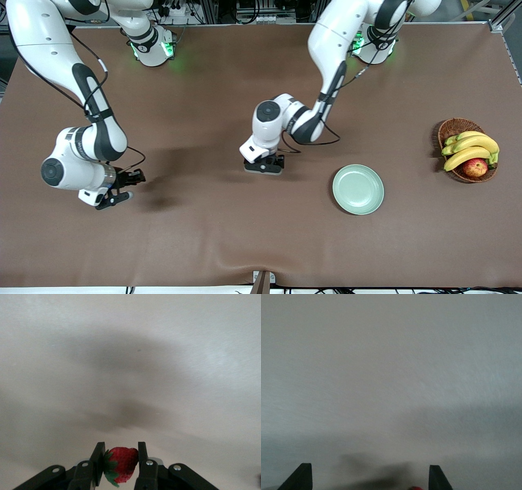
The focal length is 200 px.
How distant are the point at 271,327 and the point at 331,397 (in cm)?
9.1

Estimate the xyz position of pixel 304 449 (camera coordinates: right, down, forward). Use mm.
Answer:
(-80, 53, 178)

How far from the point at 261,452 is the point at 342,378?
10.2 centimetres

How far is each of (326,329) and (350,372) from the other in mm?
49

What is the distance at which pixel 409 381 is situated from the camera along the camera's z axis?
191 mm

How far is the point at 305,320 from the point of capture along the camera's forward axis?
0.193 m

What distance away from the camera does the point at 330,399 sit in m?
0.185

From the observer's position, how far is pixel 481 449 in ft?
0.613

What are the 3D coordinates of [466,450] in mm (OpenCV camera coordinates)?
(70, 55, 186)

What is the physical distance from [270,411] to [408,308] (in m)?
0.166

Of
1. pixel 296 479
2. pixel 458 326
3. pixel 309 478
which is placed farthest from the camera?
pixel 458 326

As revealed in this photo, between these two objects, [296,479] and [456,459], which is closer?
[296,479]

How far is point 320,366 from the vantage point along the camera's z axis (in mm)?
189

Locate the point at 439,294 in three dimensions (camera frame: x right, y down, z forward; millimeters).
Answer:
(47, -97, 204)

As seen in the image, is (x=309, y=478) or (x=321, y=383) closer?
(x=309, y=478)

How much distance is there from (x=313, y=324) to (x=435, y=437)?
15.9cm

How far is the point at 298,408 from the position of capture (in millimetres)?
183

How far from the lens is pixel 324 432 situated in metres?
0.181

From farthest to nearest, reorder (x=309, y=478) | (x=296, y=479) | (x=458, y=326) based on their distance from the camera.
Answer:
(x=458, y=326)
(x=309, y=478)
(x=296, y=479)

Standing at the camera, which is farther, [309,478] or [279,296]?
[279,296]

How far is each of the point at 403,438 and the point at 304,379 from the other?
0.109 metres

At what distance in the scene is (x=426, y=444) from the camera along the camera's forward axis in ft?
0.606

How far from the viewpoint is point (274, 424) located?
0.180 meters
